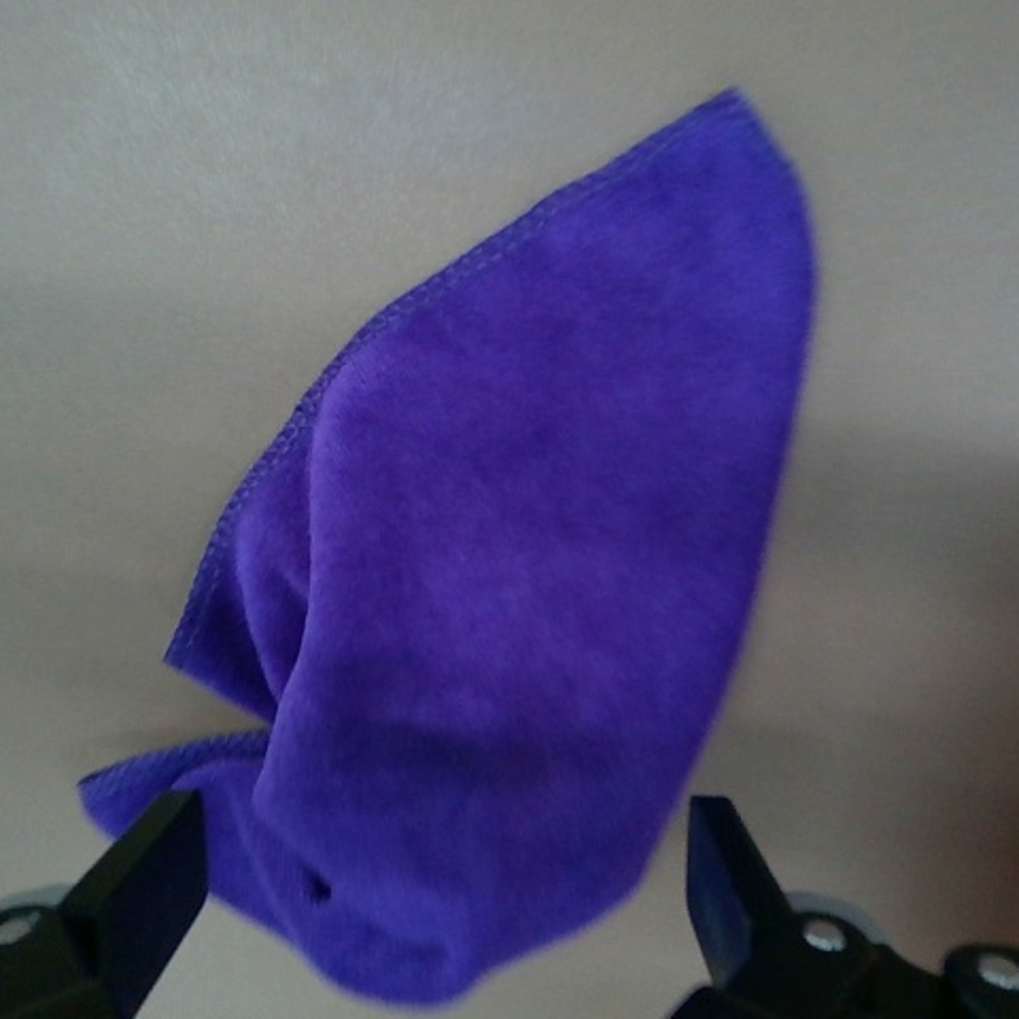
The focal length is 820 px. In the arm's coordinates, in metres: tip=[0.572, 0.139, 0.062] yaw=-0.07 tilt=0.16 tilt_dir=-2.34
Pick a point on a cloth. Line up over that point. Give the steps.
Cloth: at (527, 637)
Where the gripper would land: (476, 727)
Error right in the picture ~ 0.012 m
Error up in the picture ~ 0.020 m
Picture right, in the arm's axes = (cos(yaw), sin(yaw)) = (cos(-0.07), sin(-0.07)) = (0.998, -0.070)
Picture up, in the arm's axes = (-sin(yaw), cos(yaw)) = (0.070, 0.998)
Move = error right * picture right + error up * picture up = 0.012 * (0.998, -0.070) + 0.020 * (0.070, 0.998) = (0.013, 0.019) m
New position = tip + move = (0.572, 0.139) + (0.013, 0.019) = (0.585, 0.158) m
Distance to move = sqrt(0.013**2 + 0.019**2) = 0.023 m
Lined up before the move (within 0.02 m)? 0.023 >= 0.02, so no
